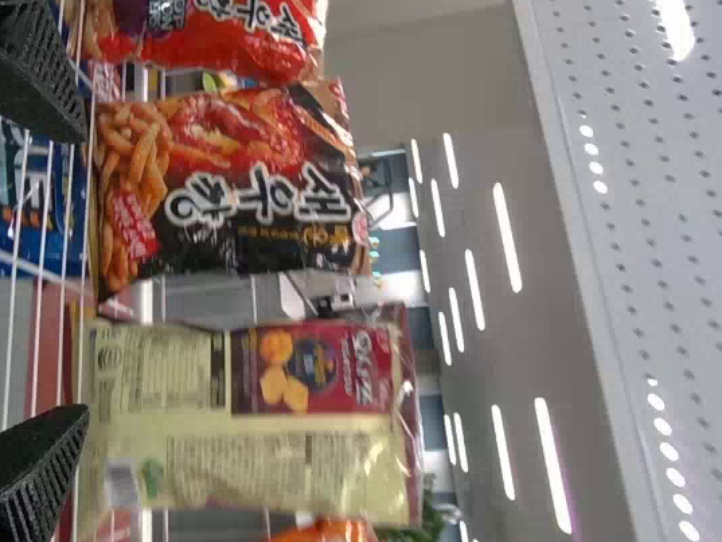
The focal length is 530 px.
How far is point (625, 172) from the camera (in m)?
0.370
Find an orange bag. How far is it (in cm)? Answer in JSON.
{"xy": [245, 12], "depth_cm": 41.4}
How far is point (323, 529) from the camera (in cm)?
35.7
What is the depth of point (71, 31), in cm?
40.7
